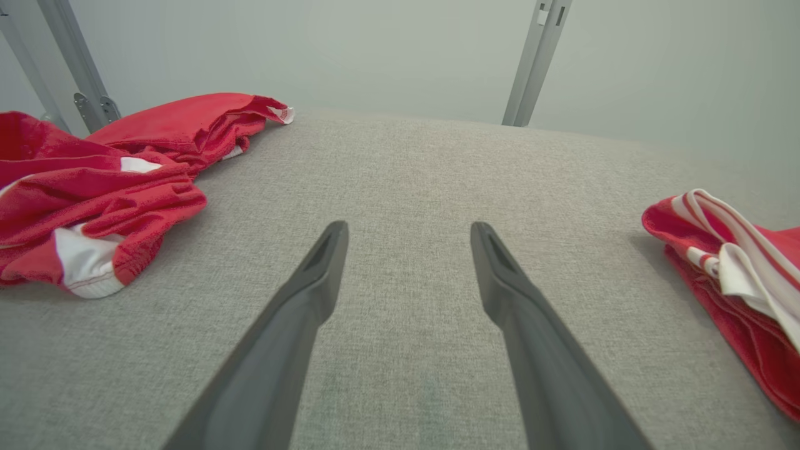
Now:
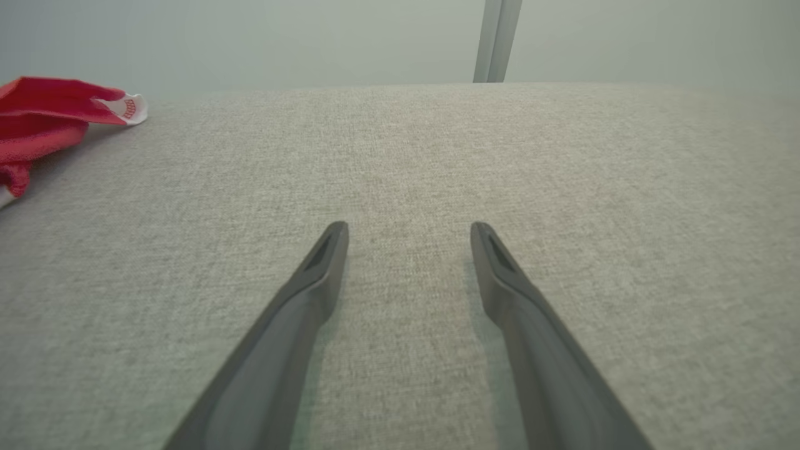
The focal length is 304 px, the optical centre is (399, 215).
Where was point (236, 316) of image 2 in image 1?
[356, 211]
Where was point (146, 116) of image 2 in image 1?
[292, 120]
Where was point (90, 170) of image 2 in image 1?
[271, 144]
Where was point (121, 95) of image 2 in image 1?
[285, 107]
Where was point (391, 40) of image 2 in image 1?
[441, 81]
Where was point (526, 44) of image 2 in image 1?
[551, 96]
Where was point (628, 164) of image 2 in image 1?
[557, 185]
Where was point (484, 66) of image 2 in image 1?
[511, 114]
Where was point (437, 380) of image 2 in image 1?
[431, 241]
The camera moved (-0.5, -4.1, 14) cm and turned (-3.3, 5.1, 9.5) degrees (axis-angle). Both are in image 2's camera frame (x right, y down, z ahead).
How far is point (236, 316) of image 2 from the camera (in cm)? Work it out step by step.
Match in image 1: (356, 211)
Lens distortion: small
Without the rotation = (356, 211) rotated by (3.3, -5.1, -9.5) degrees = (326, 203)
Shift in y = 203 - 316 = -113 px
Pixels from centre = 203 - 215 = -12 px
Depth = (focal length · move down - pixels from centre · move ahead) / shift = (304 · (-4.1) - (-12) · 14) / (-113) = (-1246.4 - (-168)) / (-113) = -1078.4 / (-113) = 9.5 cm
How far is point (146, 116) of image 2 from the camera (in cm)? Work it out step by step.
Match in image 1: (292, 120)
Lens distortion: too large to triangulate
Depth ≈ 20.2 cm
